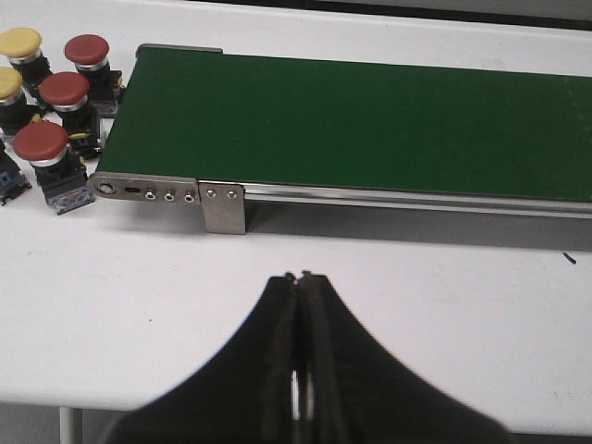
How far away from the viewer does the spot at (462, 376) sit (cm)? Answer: 33.4 centimeters
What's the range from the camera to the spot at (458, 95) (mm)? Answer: 408 millimeters
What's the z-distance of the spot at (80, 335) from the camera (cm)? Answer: 33.5 centimeters
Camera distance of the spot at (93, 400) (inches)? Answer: 12.3 inches
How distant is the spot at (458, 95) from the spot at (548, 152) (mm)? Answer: 89 millimeters
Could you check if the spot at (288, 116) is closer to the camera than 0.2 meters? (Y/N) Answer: N
